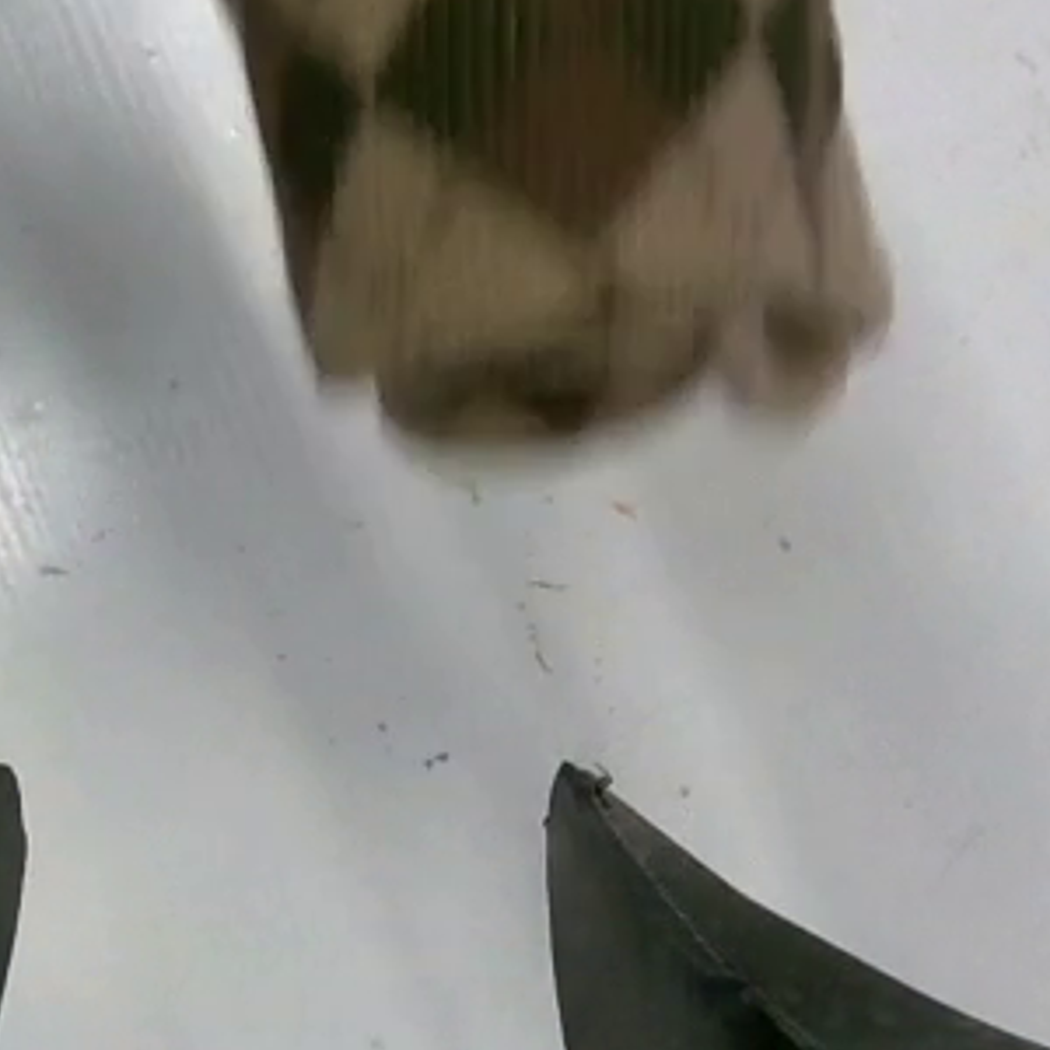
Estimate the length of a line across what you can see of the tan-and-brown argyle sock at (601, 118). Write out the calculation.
True size ≈ 5.6 cm
Edges: (268, 144), (836, 101)
Apparent size = √((836 - 268)² + (144 - 101)²) = 570 px
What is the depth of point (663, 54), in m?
0.12
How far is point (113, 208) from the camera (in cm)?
35.1
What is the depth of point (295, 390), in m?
0.35
